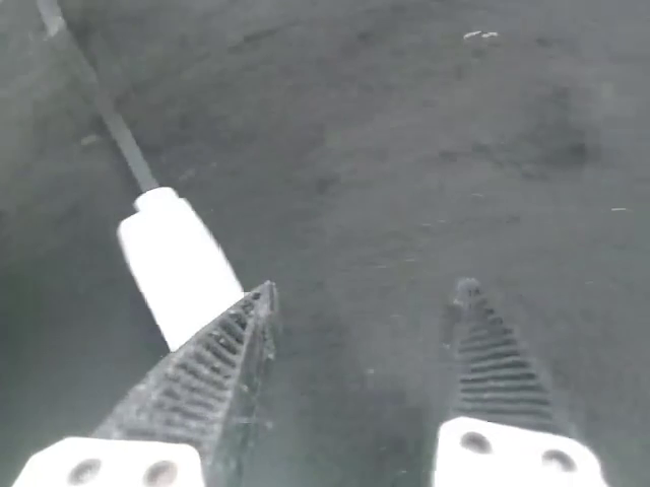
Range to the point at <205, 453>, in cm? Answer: 7.7 cm
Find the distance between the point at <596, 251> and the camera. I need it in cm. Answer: 17.2 cm
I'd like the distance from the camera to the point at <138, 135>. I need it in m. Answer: 0.154 m
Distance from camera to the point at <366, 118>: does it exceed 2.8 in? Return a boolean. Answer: true
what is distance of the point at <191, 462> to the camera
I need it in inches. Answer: 2.9 in
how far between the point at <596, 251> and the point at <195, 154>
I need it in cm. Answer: 14.9 cm
